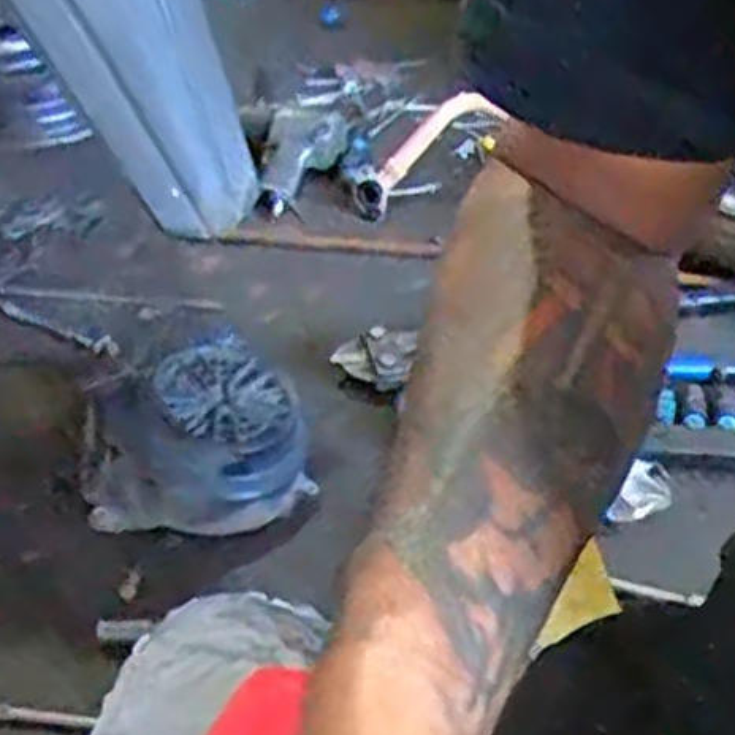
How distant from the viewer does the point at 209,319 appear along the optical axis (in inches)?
42.60

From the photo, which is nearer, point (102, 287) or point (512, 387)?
point (512, 387)

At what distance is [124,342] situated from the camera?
3.437ft

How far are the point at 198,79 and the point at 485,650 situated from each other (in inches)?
23.00

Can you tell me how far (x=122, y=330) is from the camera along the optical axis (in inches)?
42.12

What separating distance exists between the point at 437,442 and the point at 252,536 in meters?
0.547

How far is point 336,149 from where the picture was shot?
1321 mm

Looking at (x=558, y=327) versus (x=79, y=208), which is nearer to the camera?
(x=558, y=327)

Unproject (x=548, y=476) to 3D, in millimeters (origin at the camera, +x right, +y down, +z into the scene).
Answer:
(52, 31, 312)

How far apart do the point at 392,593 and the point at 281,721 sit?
1.344ft

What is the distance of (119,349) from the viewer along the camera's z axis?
1.031 m

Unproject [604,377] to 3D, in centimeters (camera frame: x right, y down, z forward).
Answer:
(7.4, 0.3, 33.8)

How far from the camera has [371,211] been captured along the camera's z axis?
49.43 inches

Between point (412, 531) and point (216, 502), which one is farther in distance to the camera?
point (216, 502)

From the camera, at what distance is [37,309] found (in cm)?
108.4

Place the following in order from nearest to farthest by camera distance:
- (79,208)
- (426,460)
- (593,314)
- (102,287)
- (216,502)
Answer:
(426,460) < (593,314) < (216,502) < (102,287) < (79,208)

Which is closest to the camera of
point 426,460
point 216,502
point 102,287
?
point 426,460

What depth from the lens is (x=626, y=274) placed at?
0.350m

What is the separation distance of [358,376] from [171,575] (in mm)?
253

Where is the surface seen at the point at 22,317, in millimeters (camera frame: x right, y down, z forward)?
(-327, -46, 1071)

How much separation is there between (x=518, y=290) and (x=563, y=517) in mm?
74

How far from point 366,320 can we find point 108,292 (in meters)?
0.259

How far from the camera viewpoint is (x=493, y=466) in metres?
0.300
